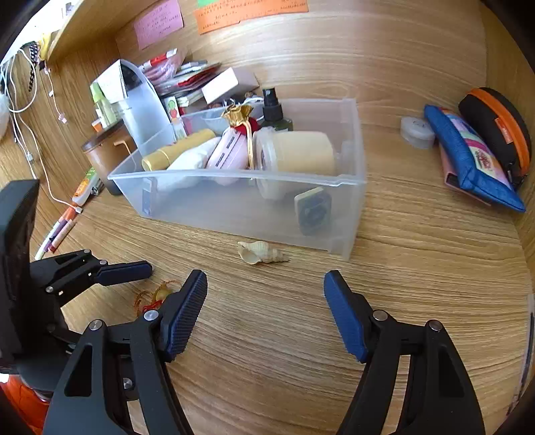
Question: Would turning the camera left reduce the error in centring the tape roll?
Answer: No

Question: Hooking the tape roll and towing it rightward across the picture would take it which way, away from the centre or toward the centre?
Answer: Away from the centre

